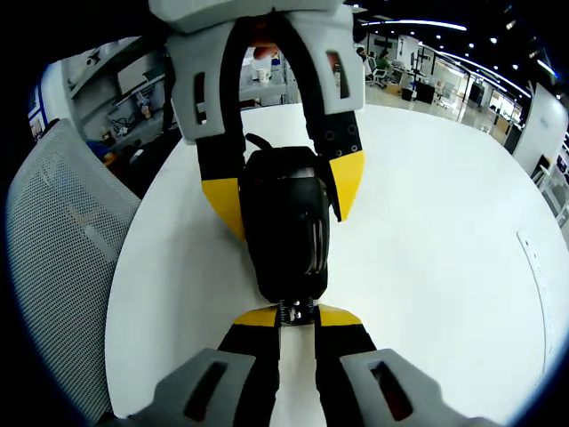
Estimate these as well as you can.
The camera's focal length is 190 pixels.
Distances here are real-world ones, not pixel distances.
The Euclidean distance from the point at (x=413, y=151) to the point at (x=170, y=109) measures 107 cm.
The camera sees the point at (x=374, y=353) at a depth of 6 cm.
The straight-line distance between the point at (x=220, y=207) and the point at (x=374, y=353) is 11 cm.
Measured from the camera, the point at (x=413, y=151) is 26 cm away.
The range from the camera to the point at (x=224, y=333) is 11 cm.
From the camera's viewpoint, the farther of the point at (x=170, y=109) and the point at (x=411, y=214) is the point at (x=170, y=109).
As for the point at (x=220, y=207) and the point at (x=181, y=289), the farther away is the point at (x=181, y=289).
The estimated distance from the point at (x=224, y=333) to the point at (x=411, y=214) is 21 cm.
